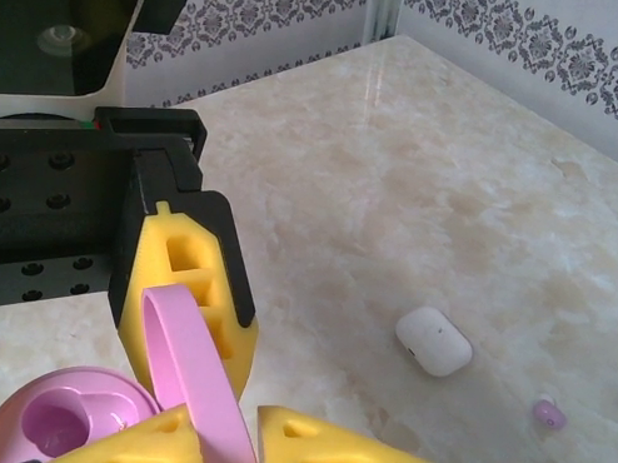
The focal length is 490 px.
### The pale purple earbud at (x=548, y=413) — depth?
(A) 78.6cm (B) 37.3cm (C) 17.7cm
(B) 37.3cm

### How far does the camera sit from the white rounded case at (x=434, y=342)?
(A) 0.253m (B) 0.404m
(B) 0.404m

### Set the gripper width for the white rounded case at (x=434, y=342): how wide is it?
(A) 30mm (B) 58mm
(B) 58mm

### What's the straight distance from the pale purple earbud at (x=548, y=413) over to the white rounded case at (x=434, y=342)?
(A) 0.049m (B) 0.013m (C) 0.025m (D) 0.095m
(D) 0.095m

